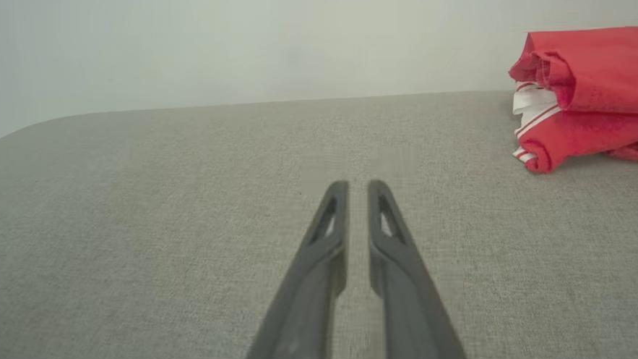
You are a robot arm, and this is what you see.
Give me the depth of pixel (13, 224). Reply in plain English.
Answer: In camera coordinates, pixel (13, 224) has a depth of 291 millimeters.
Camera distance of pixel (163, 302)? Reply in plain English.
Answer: The camera sees pixel (163, 302) at a depth of 212 millimeters.
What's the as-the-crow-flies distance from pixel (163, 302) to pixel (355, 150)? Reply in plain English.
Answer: The real-world distance between pixel (163, 302) and pixel (355, 150) is approximately 168 millimeters.
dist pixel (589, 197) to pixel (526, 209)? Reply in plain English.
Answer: distance from pixel (589, 197) to pixel (526, 209) is roughly 47 millimeters
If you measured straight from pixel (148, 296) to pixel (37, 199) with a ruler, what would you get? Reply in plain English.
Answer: A string stretched from pixel (148, 296) to pixel (37, 199) would measure 166 millimeters.
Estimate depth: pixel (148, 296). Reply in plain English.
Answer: The camera is separated from pixel (148, 296) by 218 millimeters.
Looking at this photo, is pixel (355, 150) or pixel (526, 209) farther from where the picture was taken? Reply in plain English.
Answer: In this photo, of pixel (355, 150) and pixel (526, 209), the more distant one is pixel (355, 150).
